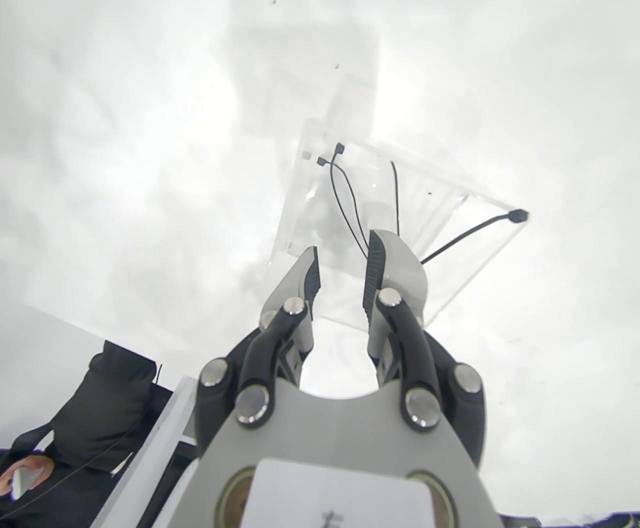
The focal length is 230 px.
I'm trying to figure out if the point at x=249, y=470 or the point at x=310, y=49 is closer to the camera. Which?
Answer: the point at x=249, y=470
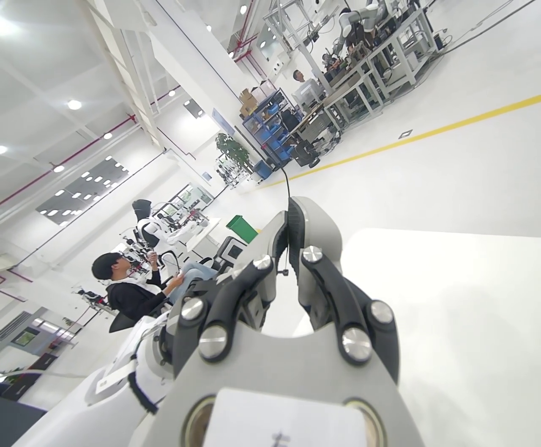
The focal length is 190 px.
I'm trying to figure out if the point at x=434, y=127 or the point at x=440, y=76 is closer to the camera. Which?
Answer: the point at x=434, y=127
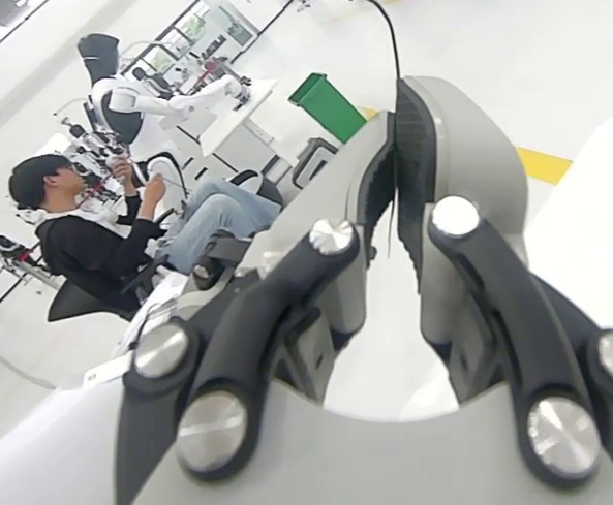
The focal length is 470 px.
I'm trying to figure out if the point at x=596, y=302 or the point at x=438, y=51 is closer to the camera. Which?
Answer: the point at x=596, y=302
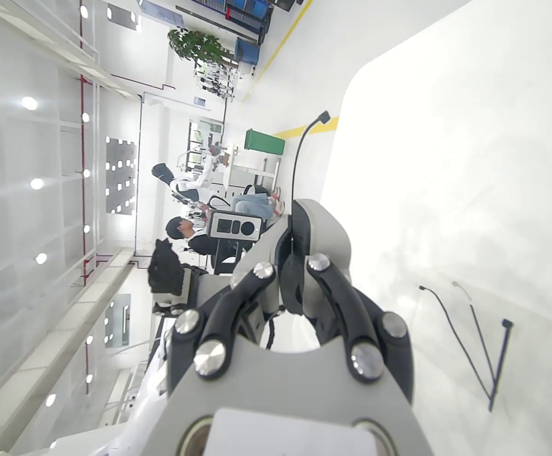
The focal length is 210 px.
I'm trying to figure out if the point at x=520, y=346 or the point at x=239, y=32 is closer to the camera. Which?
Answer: the point at x=520, y=346
